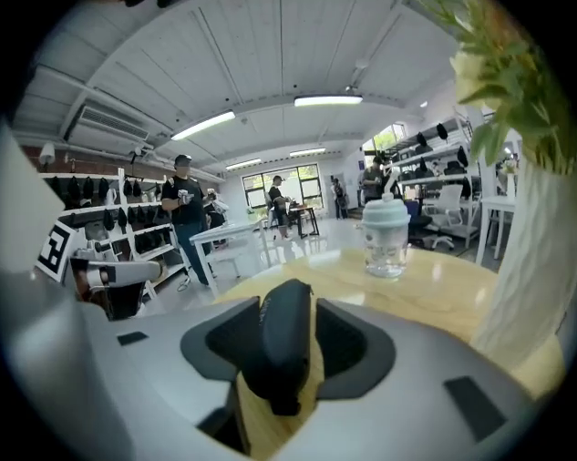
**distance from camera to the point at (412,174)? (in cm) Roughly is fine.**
211 centimeters

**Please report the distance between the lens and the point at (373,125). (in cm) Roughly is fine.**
315 centimeters

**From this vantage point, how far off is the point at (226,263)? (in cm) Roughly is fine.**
261 centimeters

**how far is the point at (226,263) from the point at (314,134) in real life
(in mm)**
4296 millimeters

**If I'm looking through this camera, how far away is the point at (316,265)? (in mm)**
373 millimeters

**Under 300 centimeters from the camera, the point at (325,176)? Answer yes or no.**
no

